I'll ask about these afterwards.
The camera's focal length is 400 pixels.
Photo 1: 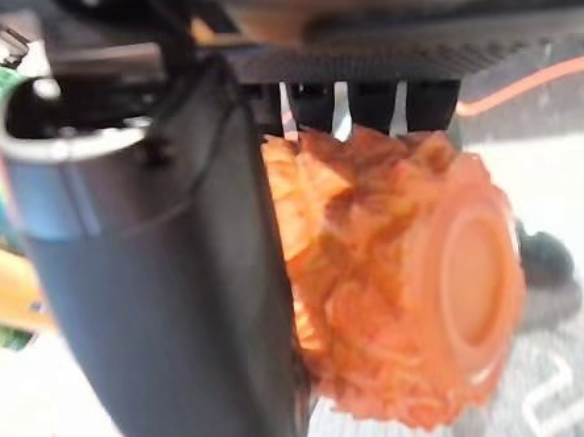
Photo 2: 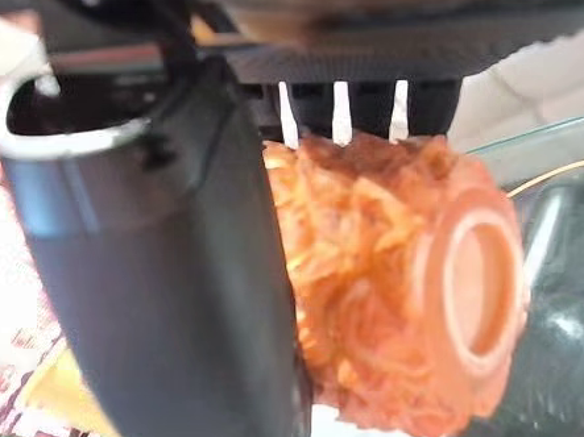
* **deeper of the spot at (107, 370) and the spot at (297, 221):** spot at (297, 221)
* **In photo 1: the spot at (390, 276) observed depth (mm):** 84
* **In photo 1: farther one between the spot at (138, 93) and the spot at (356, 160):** spot at (356, 160)
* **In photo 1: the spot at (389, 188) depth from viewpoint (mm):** 91
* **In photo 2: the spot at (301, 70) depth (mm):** 76
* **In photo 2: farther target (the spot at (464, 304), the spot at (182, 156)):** spot at (464, 304)
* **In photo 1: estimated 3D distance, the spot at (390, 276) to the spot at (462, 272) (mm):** 20
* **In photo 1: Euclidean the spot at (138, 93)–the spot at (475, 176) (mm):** 76
